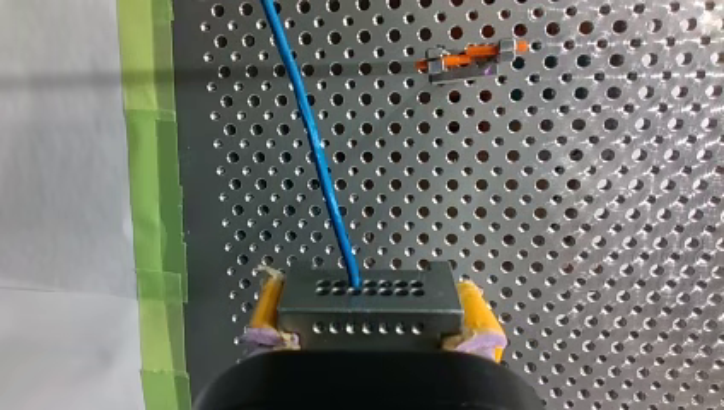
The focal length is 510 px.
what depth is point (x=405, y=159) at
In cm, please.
about 36cm

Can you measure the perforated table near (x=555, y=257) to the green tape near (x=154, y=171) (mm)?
about 302mm

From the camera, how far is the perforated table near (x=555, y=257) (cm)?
about 37cm

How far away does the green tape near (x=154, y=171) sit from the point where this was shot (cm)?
about 39cm

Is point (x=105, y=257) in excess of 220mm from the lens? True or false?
true

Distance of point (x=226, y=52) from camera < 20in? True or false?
true

